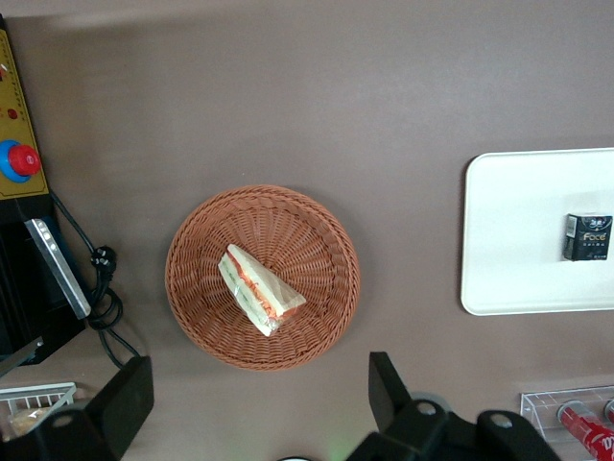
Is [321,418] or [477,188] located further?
[321,418]

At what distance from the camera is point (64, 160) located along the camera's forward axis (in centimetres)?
57.8

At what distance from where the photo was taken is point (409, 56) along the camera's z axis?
0.54m

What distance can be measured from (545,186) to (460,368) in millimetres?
334

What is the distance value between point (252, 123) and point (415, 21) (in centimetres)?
27.9

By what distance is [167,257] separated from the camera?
55.4cm

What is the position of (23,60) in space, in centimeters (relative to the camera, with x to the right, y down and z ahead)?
(-42.2, -25.7, 54.7)

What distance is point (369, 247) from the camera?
0.60 m

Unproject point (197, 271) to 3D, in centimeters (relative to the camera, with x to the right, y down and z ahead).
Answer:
(-18.1, 5.8, 59.8)

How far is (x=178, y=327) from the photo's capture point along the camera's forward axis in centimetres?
63.6

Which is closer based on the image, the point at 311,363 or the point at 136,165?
the point at 136,165

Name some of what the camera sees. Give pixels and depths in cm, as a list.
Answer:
- small black carton (585,237): 56.6 cm

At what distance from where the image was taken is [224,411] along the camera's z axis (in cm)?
67.0

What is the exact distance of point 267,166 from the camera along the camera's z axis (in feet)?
1.90

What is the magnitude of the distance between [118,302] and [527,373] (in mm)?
715

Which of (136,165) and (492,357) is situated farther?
(492,357)

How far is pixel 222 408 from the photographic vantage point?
26.34 inches

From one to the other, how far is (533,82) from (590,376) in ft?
1.68
